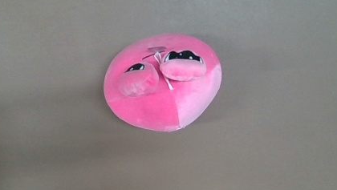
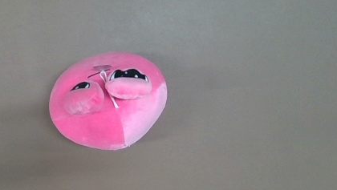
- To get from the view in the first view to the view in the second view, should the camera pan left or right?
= right
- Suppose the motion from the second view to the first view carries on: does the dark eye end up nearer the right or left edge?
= right
